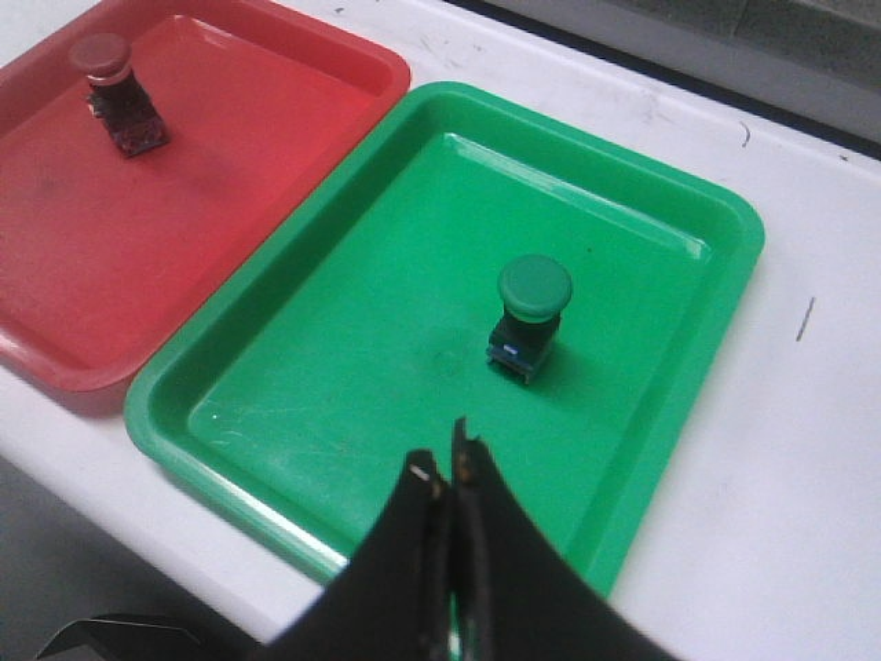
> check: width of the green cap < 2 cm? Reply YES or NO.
NO
